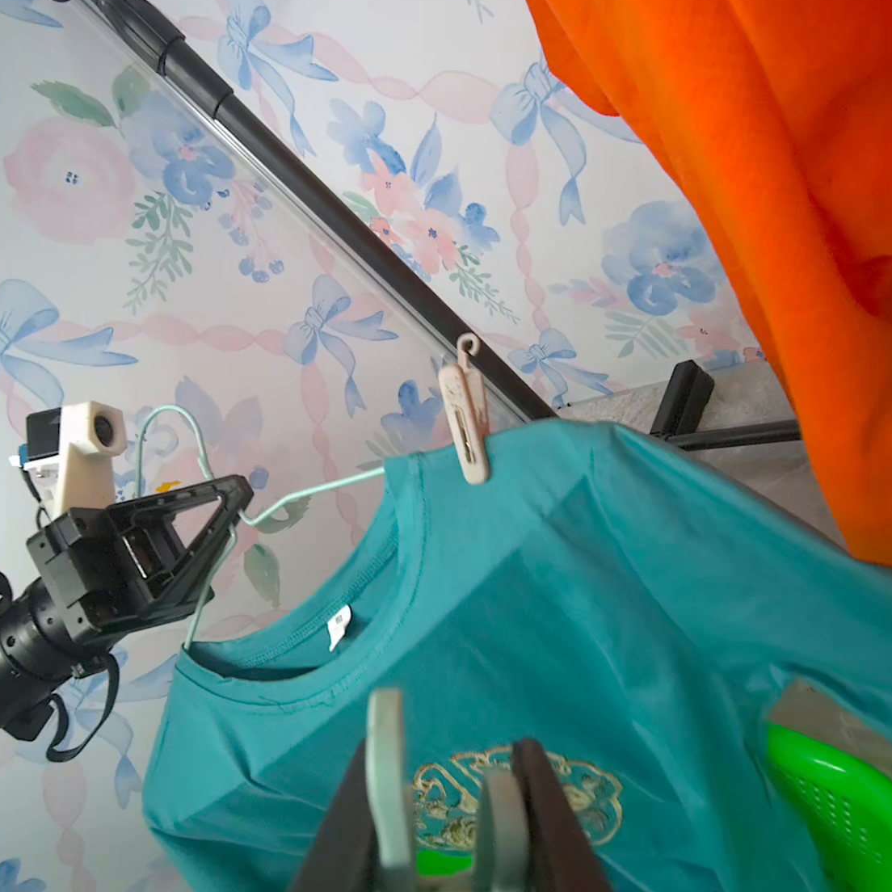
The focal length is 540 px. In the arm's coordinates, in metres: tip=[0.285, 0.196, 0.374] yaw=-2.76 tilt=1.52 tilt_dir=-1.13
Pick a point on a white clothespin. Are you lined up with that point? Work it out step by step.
White clothespin: pixel (461, 384)
Where the gripper would land if lowered vertically: (466, 770)
Error right in the picture ~ -0.016 m
Error up in the picture ~ 0.199 m
Picture right, in the arm's axes = (cos(yaw), sin(yaw)) = (cos(-2.76), sin(-2.76)) = (-0.928, -0.372)
Picture up, in the arm's axes = (-sin(yaw), cos(yaw)) = (0.372, -0.928)
Move = error right * picture right + error up * picture up = -0.016 * (-0.928, -0.372) + 0.199 * (0.372, -0.928) = (0.089, -0.179) m
Goal = tip + move = (0.285, 0.196) + (0.089, -0.179) = (0.374, 0.017) m
Length of the move = sqrt(0.089**2 + (-0.179)**2) = 0.200 m
Lined up (within 0.02 m)? 0.200 >= 0.02, so no
